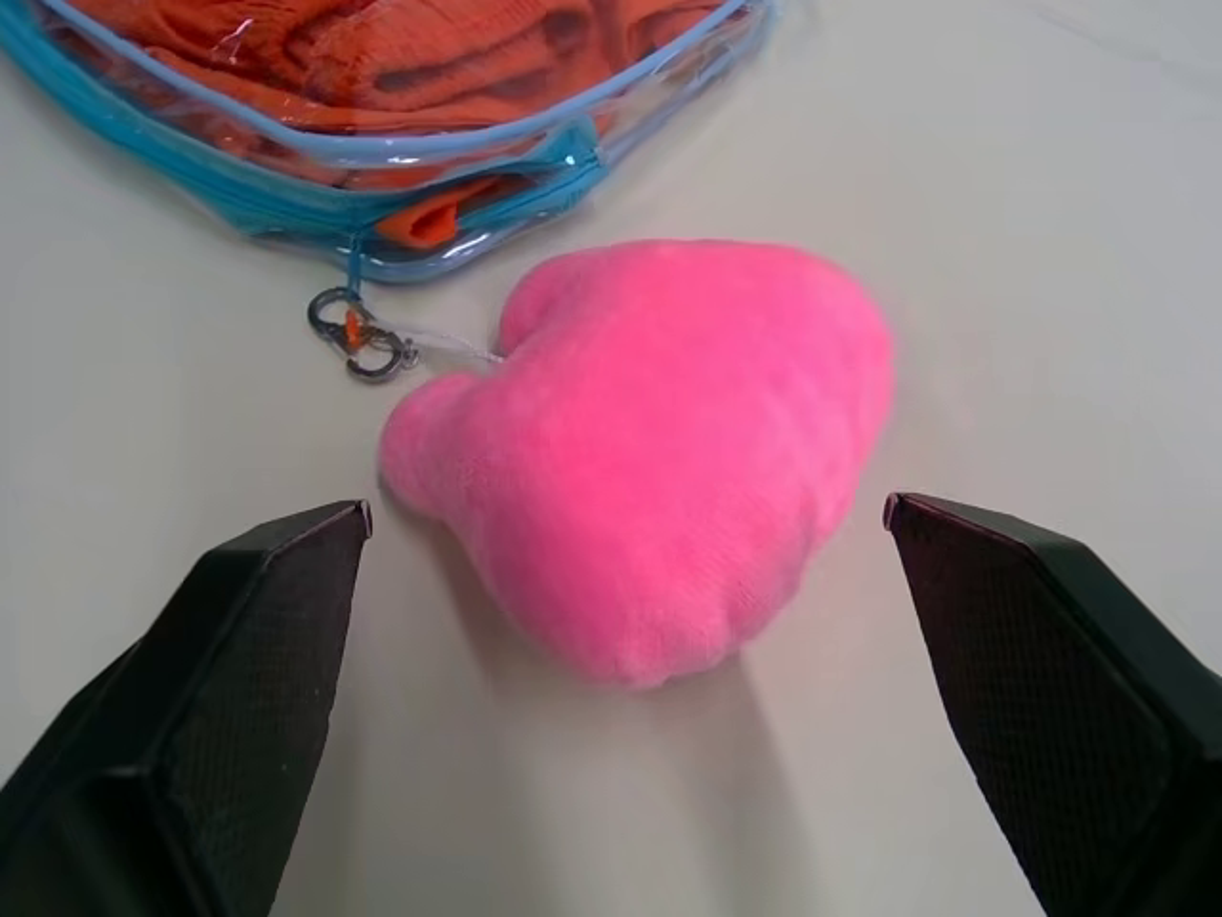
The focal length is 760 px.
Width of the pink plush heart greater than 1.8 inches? Yes
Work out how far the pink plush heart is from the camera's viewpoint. 4.2 inches
